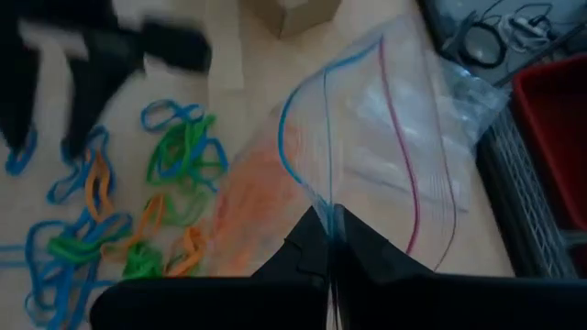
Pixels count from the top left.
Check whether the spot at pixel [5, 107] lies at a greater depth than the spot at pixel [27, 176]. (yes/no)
no
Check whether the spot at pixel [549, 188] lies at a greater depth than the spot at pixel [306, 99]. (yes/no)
yes
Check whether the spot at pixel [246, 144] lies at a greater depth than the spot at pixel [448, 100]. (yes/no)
no
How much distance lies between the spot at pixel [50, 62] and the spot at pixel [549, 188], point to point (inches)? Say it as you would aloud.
fifty inches
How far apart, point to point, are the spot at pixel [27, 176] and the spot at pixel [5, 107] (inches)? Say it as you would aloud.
five inches
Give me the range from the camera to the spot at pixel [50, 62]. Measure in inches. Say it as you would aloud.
thirteen inches
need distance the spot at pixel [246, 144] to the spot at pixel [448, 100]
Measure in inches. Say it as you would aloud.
eleven inches
